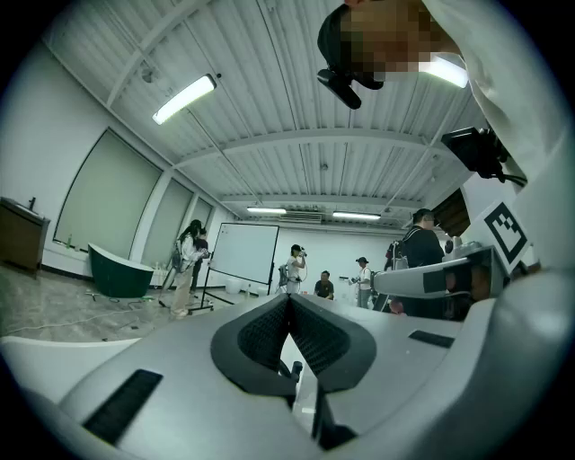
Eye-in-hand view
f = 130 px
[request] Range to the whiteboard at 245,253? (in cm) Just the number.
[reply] 266.1
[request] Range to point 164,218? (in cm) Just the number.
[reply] 301.5
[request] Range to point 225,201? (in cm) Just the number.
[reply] 465.1
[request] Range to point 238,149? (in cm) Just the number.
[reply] 258.6
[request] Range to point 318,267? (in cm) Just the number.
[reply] 529.3
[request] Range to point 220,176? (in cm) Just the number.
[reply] 372.6
